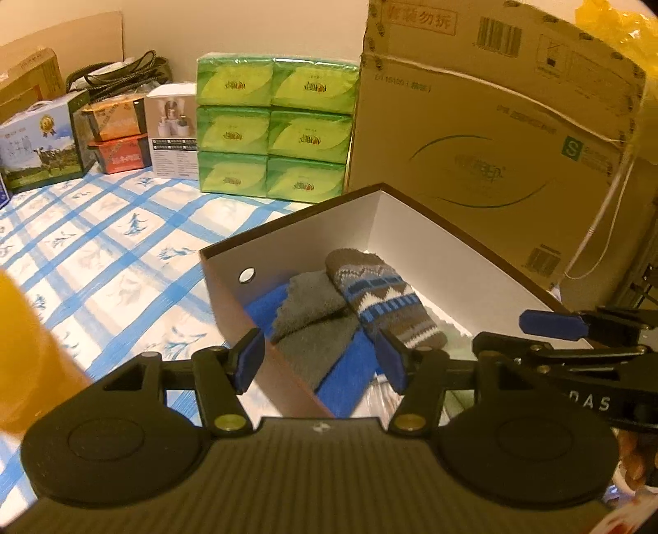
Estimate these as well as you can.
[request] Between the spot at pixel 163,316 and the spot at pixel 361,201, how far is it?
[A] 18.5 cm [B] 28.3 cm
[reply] B
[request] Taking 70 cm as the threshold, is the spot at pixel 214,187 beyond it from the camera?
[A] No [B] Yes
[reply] A
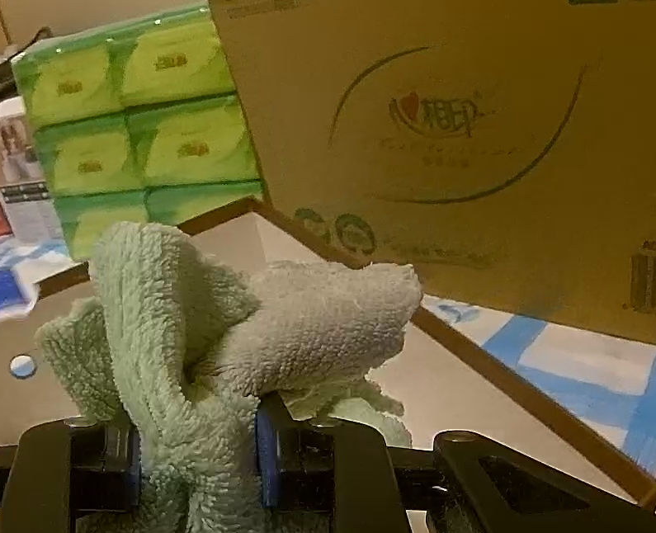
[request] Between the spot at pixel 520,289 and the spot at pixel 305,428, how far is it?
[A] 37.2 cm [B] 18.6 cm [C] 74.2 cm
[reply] A
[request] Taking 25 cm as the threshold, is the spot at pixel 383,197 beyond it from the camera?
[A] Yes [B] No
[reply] A
